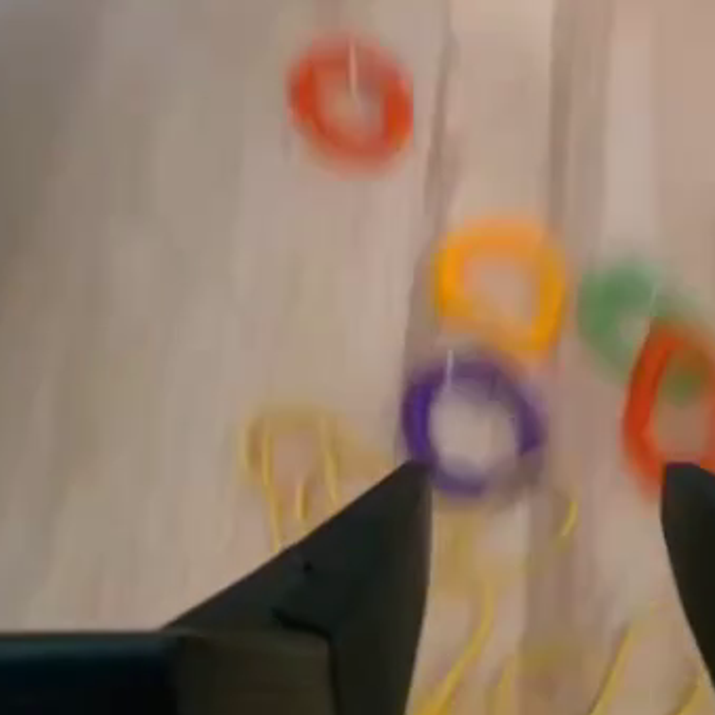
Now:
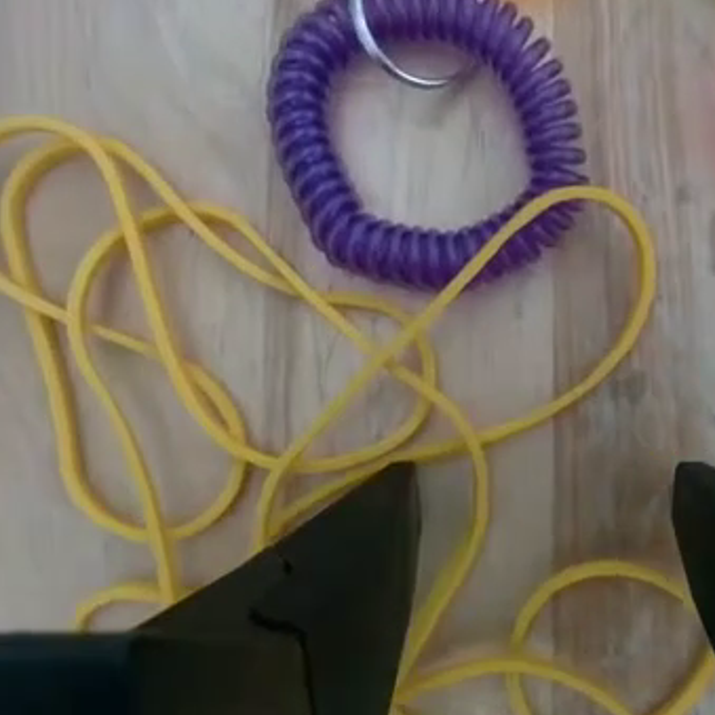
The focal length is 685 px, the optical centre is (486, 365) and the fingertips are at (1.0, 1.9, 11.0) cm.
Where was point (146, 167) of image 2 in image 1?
[341, 432]
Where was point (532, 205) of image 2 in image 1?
[521, 463]
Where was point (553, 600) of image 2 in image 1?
[524, 667]
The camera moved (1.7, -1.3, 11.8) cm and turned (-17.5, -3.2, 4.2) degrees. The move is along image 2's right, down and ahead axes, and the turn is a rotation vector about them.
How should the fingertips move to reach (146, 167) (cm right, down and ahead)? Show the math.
Same point in image 1: (341, 432)
Lens distortion: small
Corrected for the turn = (341, 432) rotated by (17.5, 3.2, -4.2) degrees = (377, 230)
Parallax in x = 377 - 146 = 231 px
Pixels from centre = 377 - 486 = -109 px
Depth = (focal length * move right - pixels from centre * move ahead) / parallax = (685 * 1.7 - (-109) * 11.8) / 231 = (1164.5 - (-1286.2)) / 231 = 2450.7 / 231 = 10.6 cm
Right of the camera = (x - centre x) * depth / focal length = (146 - 486) * 10.6 / 685 = -5.3 cm
Down from the camera = (y - centre y) * depth / focal length = (167 - 365) * 10.6 / 685 = -3.1 cm
Offset = (right, down, depth) - fingertips = (-5.3, -3.1, 10.6) - (1.0, 1.9, 11.0) = (-6.3, -5.0, -0.4) cm
If I closed now, would that point be between the fingertips? no
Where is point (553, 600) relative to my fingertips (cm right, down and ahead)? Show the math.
Same point in image 1: (524, 667)
Lens distortion: small
Corrected for the turn = (524, 667) rotated by (17.5, 3.2, -4.2) degrees = (571, 437)
Parallax in y = 437 - 600 = -163 px
Pixels from centre = 437 - 365 = 72 px
Depth = (focal length * move down - pixels from centre * move ahead) / parallax = (685 * (-1.3) - 72 * 11.8) / (-163) = (-890.5 - 849.6) / (-163) = -1740.1 / (-163) = 10.7 cm
Right of the camera = (x - centre x) * depth / focal length = (553 - 486) * 10.7 / 685 = 1.0 cm
Down from the camera = (y - centre y) * depth / focal length = (600 - 365) * 10.7 / 685 = 3.7 cm
Offset = (right, down, depth) - fingertips = (1.0, 3.7, 10.7) - (1.0, 1.9, 11.0) = (0.0, 1.8, -0.3) cm
If I closed now, would that point be between the fingertips? maybe
